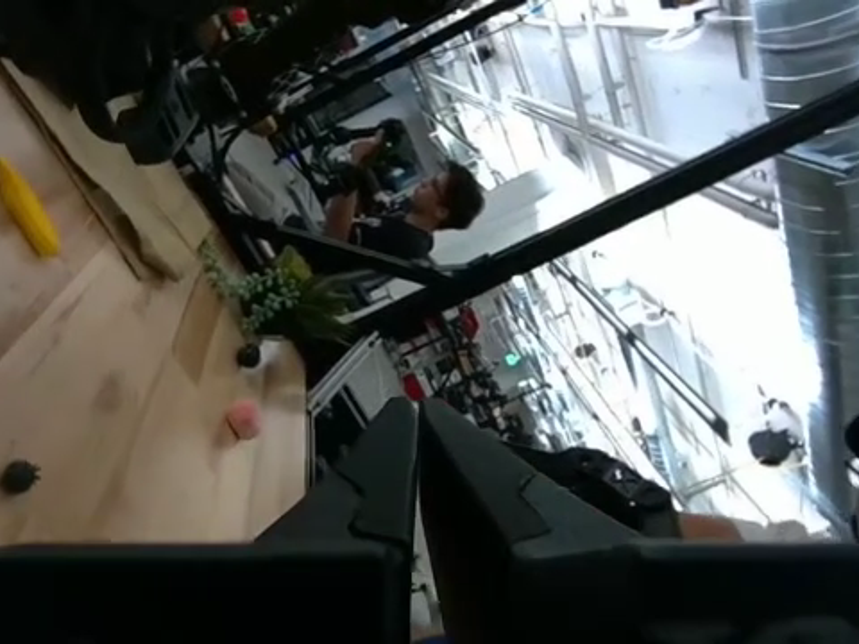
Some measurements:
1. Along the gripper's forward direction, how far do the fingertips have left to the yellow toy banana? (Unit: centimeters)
26.0 cm
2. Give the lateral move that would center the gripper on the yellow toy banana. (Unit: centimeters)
Left: 22.6 cm
